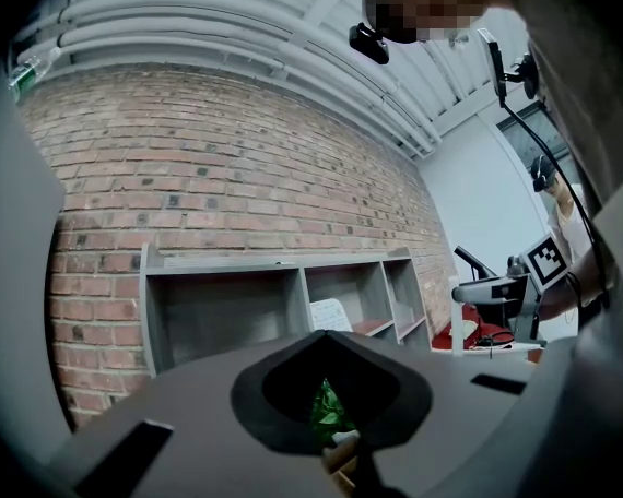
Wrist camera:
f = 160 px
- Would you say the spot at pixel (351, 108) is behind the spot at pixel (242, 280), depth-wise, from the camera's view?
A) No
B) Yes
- B)
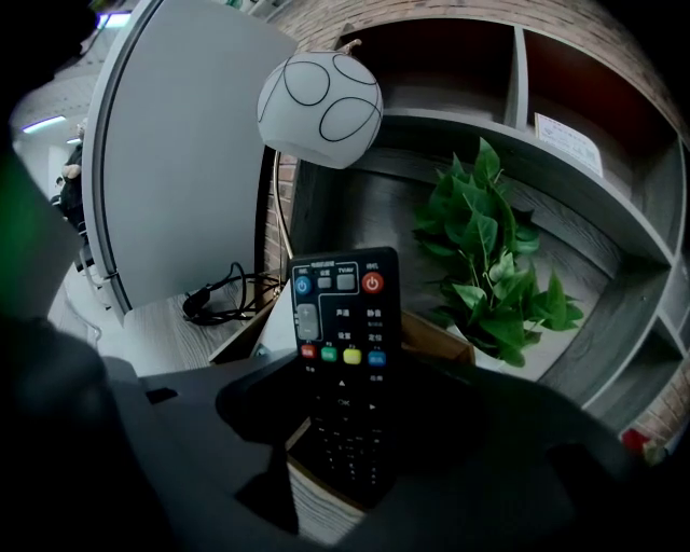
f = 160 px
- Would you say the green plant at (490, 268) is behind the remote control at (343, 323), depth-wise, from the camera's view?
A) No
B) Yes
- B)
